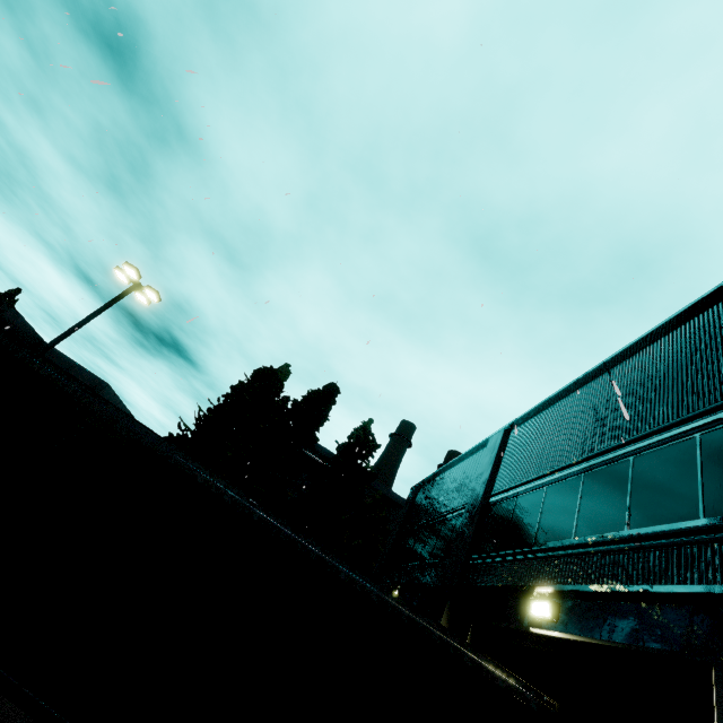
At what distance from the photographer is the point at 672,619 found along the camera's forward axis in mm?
4148

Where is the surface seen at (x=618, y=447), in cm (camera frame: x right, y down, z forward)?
(468, 157, 658)

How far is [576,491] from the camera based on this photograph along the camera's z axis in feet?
23.5

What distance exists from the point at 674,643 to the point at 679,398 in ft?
11.8

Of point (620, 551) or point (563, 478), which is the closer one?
point (620, 551)

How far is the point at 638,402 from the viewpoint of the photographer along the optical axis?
6.76 metres

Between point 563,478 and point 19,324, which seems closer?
point 563,478

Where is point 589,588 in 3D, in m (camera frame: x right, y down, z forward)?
(3.22, 3.20, 5.11)

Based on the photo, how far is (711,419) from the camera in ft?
16.9

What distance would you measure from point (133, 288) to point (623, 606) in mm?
19840

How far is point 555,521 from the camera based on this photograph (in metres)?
7.27

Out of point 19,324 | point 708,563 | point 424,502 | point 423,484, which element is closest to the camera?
point 708,563

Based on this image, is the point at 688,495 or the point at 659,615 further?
the point at 688,495

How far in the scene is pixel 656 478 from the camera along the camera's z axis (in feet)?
18.4

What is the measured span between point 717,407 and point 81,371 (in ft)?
289

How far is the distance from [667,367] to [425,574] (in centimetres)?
898

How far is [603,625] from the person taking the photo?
4.89 meters

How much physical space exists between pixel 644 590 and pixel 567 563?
1.90 metres

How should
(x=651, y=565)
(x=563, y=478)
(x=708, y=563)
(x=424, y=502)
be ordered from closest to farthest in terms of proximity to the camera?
(x=708, y=563) → (x=651, y=565) → (x=563, y=478) → (x=424, y=502)

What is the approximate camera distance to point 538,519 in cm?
778

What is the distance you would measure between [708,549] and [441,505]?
10194 mm

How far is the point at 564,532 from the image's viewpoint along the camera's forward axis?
6840 millimetres

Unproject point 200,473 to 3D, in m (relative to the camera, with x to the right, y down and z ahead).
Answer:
(-2.12, 1.48, 4.77)
